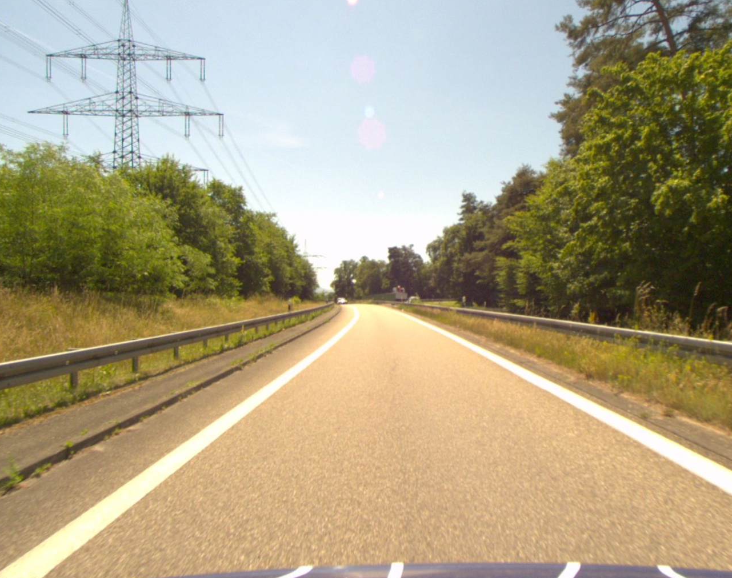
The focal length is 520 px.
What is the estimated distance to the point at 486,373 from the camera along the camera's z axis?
1032cm

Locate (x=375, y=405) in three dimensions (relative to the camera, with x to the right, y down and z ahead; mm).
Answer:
(172, 1787, 7915)

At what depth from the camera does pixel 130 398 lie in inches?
338

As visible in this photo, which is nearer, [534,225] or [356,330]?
[534,225]

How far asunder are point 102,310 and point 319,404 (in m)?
11.0

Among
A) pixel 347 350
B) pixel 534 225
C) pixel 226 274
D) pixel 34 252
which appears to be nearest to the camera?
pixel 347 350

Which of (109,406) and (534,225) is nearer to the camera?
(109,406)

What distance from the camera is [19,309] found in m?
13.9

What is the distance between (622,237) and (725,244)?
3240mm

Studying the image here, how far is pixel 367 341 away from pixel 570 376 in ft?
34.2

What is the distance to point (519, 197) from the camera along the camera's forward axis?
32.0 m

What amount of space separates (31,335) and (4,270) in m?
8.66

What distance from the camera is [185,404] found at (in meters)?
8.57

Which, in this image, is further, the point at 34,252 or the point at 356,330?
the point at 356,330

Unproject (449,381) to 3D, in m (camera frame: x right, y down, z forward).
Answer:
(1.62, 1.76, 9.67)

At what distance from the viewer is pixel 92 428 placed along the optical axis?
6.75 metres

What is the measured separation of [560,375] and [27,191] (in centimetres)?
1708

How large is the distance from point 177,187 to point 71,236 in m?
17.0

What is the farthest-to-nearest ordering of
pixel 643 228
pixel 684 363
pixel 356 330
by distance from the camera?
pixel 356 330 > pixel 643 228 > pixel 684 363

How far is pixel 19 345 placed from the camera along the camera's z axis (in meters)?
11.6

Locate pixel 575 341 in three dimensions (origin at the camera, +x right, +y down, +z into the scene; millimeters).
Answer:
(4492, 1133, 10729)

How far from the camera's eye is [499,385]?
8.91 m

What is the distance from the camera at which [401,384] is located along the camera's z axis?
966 cm
